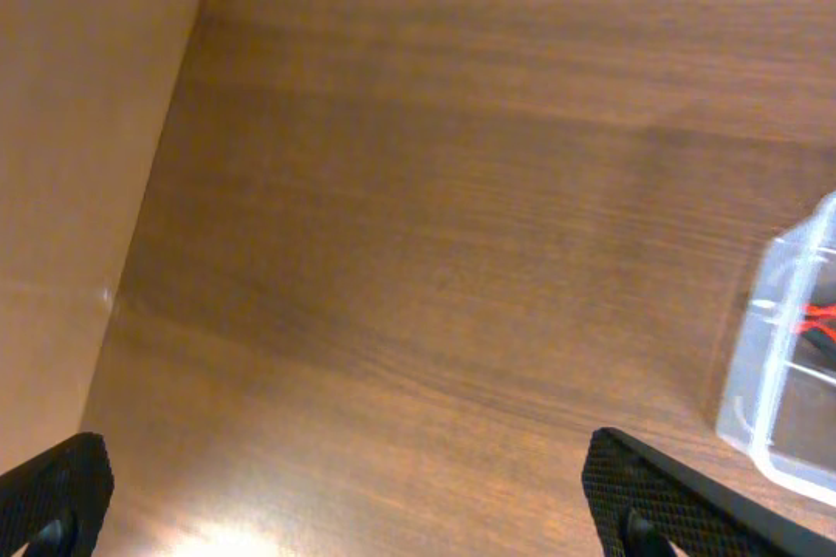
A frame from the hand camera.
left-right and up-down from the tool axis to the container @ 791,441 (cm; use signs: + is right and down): (32.9, 19.9)
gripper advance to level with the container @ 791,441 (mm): 210
